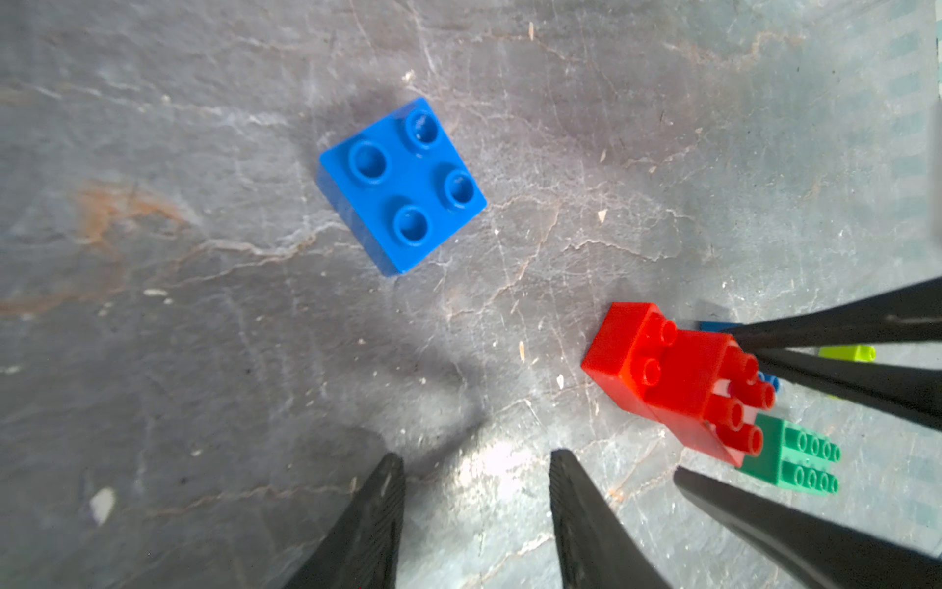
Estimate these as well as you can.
how much to nudge the hand left or right for the lego located at (397, 185)
1.9 centimeters left
Looking at this photo, what's the depth of the lego located at (397, 185)?
8.1 centimeters
how far up or down should you move the gripper, in its own frame, to line up on the lego located at (397, 185)?
7.2 centimeters up
